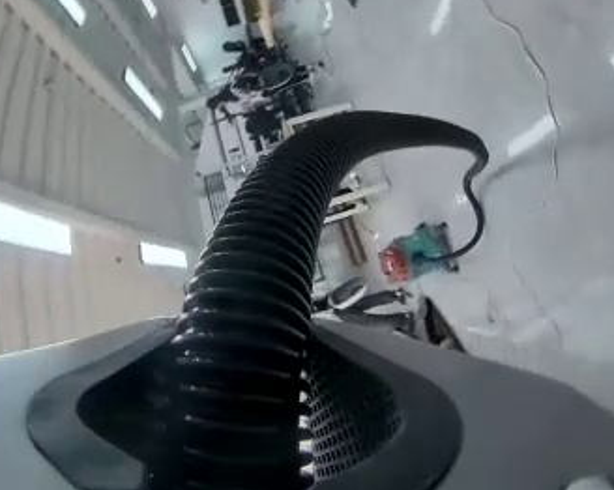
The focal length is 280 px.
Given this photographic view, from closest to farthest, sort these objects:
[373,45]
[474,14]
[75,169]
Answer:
[474,14] < [373,45] < [75,169]

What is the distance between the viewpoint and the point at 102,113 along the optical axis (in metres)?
2.618

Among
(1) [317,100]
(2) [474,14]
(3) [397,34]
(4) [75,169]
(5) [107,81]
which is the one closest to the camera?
(2) [474,14]

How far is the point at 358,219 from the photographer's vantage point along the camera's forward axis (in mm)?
4174

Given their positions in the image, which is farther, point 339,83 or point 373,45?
point 339,83

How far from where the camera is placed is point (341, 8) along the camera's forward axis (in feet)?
6.097

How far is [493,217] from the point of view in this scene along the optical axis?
1383 millimetres

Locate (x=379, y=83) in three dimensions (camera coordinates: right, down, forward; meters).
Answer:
(0.597, -1.193, 1.938)

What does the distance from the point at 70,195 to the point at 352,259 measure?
3.989 m

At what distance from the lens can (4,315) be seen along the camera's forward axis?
3.865 feet

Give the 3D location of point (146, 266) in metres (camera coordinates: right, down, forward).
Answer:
(-1.945, 0.337, 3.180)

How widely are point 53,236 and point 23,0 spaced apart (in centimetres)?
228.1

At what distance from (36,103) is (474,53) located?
3191 mm

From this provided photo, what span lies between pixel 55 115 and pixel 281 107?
3.275 meters

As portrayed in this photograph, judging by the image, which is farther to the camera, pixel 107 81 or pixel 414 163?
pixel 107 81

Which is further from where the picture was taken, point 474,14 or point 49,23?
point 49,23

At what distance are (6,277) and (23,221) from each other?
464 mm

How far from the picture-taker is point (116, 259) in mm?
2573

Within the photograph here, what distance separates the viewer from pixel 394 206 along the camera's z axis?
266.9 centimetres

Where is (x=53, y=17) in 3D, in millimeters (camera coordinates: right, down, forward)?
(-2443, -2155, 1466)

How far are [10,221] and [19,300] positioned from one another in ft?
2.043

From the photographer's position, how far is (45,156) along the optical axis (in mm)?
1686

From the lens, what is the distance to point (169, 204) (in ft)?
13.956
